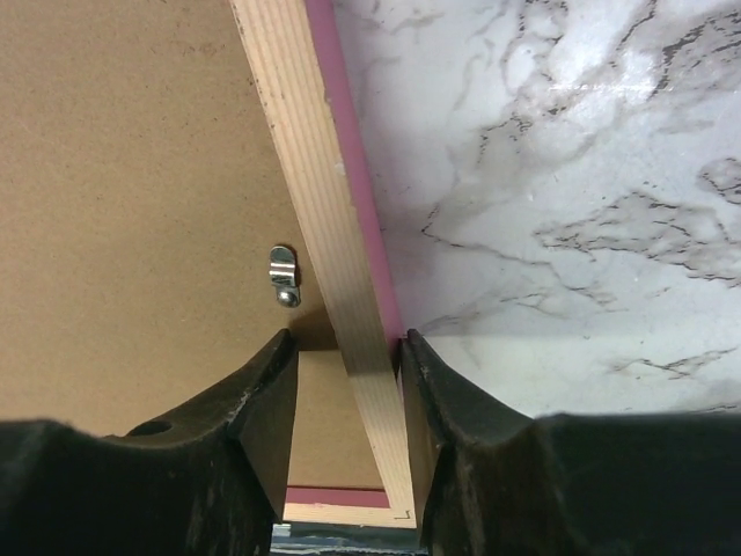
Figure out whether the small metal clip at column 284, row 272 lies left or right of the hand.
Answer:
left
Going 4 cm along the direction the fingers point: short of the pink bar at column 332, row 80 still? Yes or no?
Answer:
no
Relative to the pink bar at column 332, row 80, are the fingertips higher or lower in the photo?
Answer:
lower
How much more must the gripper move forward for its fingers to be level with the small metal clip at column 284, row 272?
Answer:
approximately 0.6 in
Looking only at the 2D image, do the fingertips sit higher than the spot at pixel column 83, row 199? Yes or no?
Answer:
no
